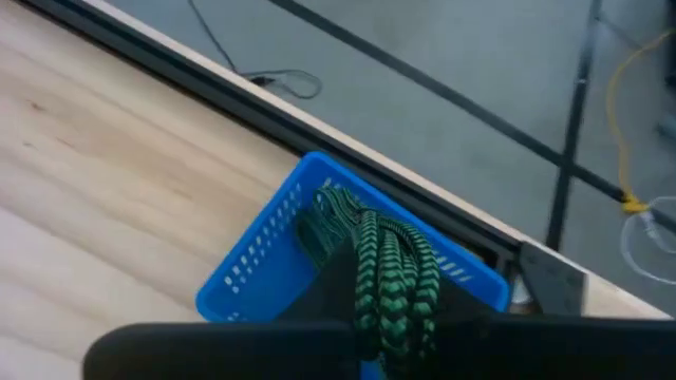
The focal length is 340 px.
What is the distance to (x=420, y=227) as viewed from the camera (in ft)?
0.721

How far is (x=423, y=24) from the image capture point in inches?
63.77

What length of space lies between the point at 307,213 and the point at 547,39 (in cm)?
213.5

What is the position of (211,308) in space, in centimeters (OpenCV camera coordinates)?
(-6.2, 5.9, 17.5)

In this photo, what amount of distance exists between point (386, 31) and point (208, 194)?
4.978ft

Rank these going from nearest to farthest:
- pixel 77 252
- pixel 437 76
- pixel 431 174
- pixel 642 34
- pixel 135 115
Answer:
pixel 77 252, pixel 135 115, pixel 431 174, pixel 437 76, pixel 642 34

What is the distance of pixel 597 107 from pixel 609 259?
801mm

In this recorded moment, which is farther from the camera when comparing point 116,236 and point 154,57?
point 154,57

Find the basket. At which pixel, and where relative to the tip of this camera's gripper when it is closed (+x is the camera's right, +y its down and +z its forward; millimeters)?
(277, 267), offset (-50, 34, 129)

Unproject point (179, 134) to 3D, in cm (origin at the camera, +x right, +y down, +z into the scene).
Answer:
(-11.8, -4.4, 25.9)

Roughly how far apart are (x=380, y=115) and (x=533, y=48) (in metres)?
1.042

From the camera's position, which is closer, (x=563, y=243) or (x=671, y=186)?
(x=563, y=243)

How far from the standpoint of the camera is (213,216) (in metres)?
0.243

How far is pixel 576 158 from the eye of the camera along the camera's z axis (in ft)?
5.056

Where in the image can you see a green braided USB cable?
(390, 263)

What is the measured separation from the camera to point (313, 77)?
1.344 meters

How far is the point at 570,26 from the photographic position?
1.910 meters

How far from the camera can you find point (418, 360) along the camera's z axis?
0.066m

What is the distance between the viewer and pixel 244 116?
10.44 inches
